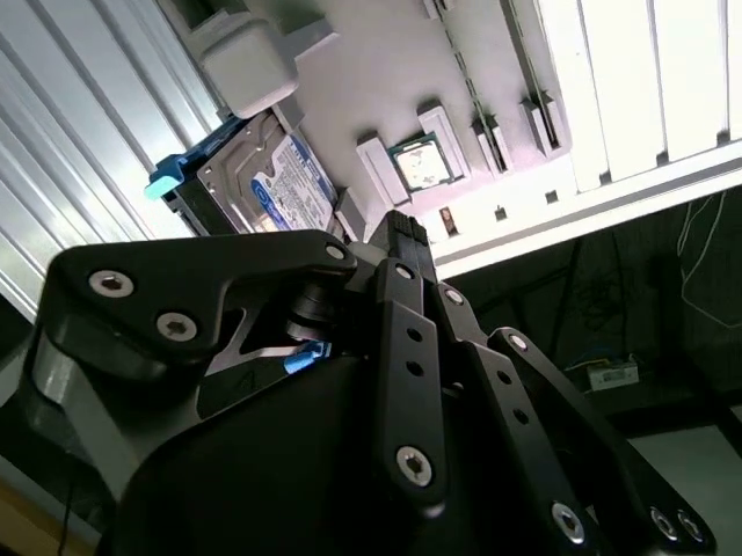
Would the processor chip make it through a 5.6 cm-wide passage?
Yep
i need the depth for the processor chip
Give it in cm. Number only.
32.5
